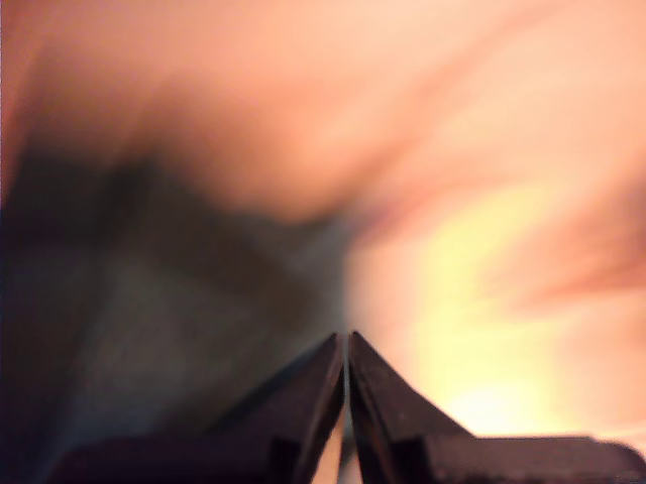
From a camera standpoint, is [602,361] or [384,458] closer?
[384,458]

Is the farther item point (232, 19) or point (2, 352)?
point (232, 19)

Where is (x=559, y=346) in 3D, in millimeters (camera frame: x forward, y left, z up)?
(188, -92, -39)

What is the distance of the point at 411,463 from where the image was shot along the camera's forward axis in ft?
0.200

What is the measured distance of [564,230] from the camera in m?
0.209

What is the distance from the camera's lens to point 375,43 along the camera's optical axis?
0.807 feet

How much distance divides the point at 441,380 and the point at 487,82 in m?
0.157

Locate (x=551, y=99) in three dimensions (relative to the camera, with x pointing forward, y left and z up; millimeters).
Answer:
(237, -112, 79)

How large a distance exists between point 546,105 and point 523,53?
0.035 metres

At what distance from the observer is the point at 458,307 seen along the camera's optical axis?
0.195 m

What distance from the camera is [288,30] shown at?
0.814 ft

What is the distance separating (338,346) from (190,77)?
0.181 meters

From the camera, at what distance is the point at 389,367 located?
106 millimetres

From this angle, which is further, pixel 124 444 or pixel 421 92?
pixel 421 92

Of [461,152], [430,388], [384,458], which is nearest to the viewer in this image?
[384,458]

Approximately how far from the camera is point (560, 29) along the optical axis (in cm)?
25.3

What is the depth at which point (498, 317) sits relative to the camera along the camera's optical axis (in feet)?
0.633

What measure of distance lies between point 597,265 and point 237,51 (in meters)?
0.205

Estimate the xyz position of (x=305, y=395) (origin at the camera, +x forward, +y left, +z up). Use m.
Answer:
(0.093, 0.006, -0.030)

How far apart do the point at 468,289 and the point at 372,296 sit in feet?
0.137

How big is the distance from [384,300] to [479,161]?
86 mm

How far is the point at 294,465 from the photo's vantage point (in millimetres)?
68

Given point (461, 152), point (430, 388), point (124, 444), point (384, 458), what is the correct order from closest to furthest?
point (124, 444)
point (384, 458)
point (430, 388)
point (461, 152)
